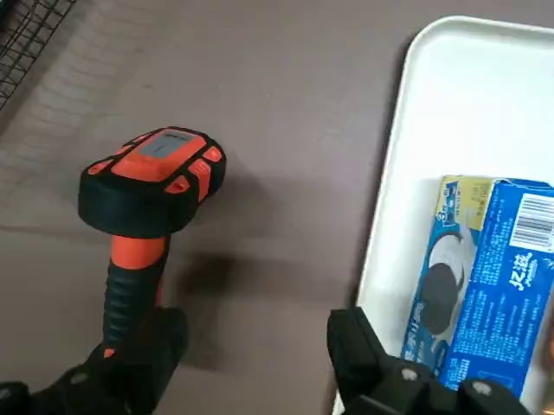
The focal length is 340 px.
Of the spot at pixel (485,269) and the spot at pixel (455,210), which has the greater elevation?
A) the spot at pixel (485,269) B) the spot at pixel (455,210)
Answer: A
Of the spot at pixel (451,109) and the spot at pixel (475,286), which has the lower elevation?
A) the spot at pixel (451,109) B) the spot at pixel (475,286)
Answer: A
